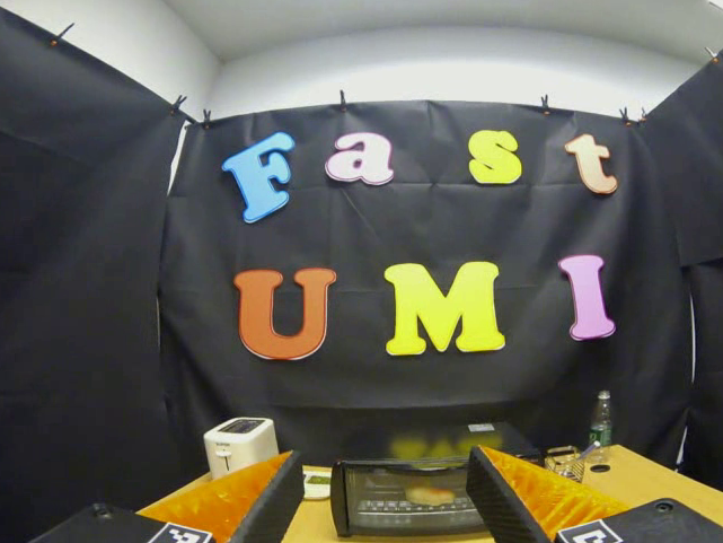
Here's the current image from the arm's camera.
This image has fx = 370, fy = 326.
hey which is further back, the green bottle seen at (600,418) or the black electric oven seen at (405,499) the green bottle
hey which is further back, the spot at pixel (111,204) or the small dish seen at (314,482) the spot at pixel (111,204)
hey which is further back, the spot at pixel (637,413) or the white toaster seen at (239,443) the spot at pixel (637,413)
